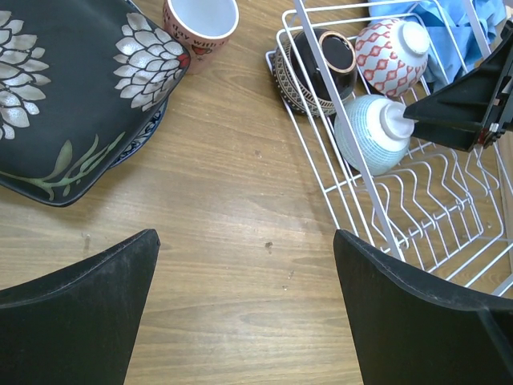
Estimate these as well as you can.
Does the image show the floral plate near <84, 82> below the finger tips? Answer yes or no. No.
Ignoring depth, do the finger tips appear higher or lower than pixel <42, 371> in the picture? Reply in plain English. In the picture, the finger tips appear higher than pixel <42, 371>.
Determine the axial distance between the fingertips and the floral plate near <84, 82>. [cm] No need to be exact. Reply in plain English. In the pointing direction, the distance still to close between the jaws and the floral plate near <84, 82> is 17 centimeters.
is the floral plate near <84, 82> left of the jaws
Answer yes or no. yes
